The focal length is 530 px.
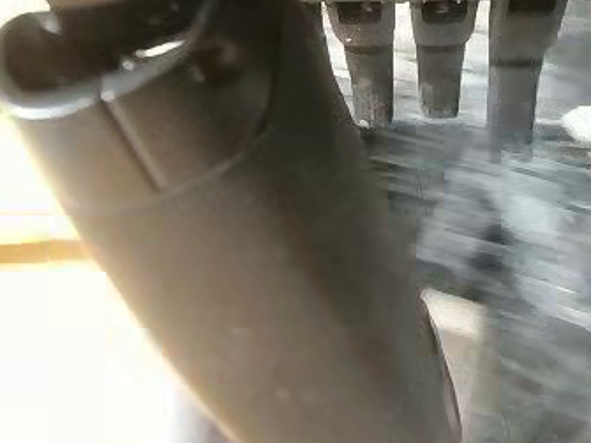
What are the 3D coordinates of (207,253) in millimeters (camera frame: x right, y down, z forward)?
(-10, 3, 62)

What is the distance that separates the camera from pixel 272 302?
0.220 feet

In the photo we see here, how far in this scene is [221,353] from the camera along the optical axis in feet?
0.236

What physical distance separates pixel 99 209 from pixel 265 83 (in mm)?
22

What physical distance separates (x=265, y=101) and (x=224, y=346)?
0.033m

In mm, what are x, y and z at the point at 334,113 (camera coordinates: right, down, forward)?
(5, -13, 63)

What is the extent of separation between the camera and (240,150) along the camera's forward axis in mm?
55

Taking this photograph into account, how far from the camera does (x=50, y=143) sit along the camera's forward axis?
5.6 centimetres

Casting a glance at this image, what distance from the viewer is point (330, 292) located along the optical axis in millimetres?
69

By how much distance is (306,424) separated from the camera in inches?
3.22

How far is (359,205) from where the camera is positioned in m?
0.069

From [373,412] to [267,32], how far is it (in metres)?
0.058

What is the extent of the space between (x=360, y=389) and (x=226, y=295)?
27 millimetres

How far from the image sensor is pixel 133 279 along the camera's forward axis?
0.067 metres

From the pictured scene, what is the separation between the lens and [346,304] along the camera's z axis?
0.071 m

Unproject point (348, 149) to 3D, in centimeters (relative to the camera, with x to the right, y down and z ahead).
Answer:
(0.7, -0.9, 6.6)

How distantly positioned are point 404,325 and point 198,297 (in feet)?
0.104
